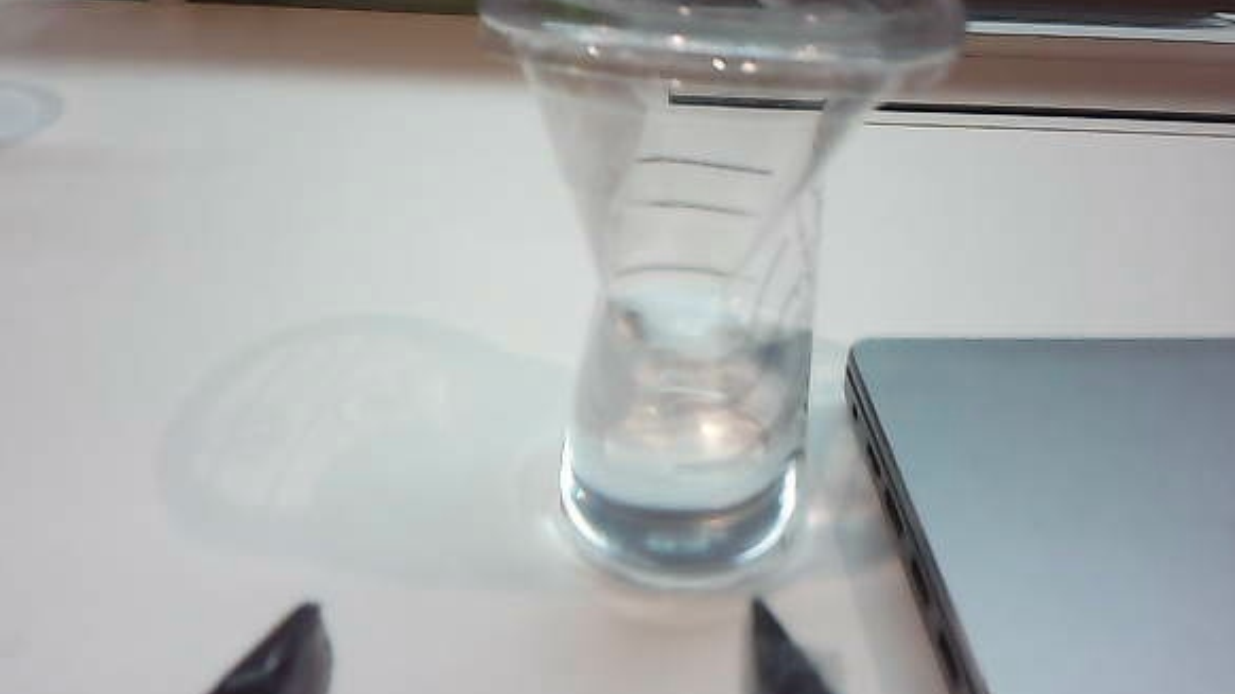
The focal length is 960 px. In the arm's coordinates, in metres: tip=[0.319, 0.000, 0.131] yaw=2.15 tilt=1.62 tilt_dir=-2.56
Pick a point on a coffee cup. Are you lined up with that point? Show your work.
Coffee cup: pixel (690, 380)
Where the gripper would land if it went straight down: below the picture
Offset right in the picture: about 0.024 m
Offset up in the picture: about 0.116 m
Picture right, in the arm's axes = (cos(yaw), sin(yaw)) = (cos(2.15), sin(2.15)) = (-0.547, 0.837)
Picture up, in the arm's axes = (-sin(yaw), cos(yaw)) = (-0.837, -0.547)
Move = offset right * picture right + offset up * picture up = 0.024 * (-0.547, 0.837) + 0.116 * (-0.837, -0.547) = (-0.110, -0.043) m
Target = tip + move = (0.319, 0.000) + (-0.110, -0.043) = (0.209, -0.043) m
Distance to move = sqrt((-0.110)^2 + (-0.043)^2) = 0.118 m
Lined up (within 0.02 m)? 0.118 >= 0.02, so no
